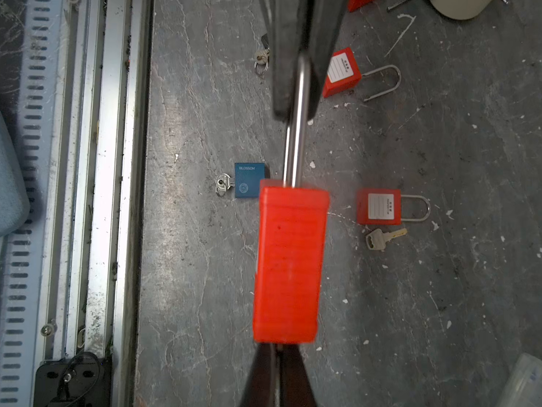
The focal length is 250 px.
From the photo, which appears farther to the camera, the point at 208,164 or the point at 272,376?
the point at 208,164

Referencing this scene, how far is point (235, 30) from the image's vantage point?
30.3 centimetres

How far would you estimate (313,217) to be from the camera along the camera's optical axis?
0.232ft

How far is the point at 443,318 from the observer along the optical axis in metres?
0.295

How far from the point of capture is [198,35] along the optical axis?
0.988ft

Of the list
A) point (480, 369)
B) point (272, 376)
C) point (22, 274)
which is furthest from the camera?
point (480, 369)

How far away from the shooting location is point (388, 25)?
313 millimetres

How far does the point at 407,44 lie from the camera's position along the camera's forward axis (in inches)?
12.31

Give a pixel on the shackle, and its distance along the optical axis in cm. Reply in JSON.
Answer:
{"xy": [296, 134], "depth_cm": 7.6}

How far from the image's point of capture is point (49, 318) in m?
0.275

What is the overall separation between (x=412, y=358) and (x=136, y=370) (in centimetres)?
31.6

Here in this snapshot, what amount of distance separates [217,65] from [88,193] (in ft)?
0.670

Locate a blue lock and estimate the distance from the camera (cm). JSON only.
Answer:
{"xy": [249, 179], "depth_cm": 27.9}

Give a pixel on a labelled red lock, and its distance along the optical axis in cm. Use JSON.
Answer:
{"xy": [379, 207], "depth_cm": 27.8}

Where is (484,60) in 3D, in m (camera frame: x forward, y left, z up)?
(0.317, -0.283, 0.177)

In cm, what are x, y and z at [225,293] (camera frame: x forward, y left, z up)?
(28.5, 5.2, -9.6)

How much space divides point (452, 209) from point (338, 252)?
0.155m

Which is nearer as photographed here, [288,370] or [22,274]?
[288,370]

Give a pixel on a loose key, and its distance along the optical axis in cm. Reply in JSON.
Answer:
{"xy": [384, 238], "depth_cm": 29.5}

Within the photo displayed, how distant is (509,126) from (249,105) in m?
0.339

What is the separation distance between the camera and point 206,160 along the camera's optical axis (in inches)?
11.52
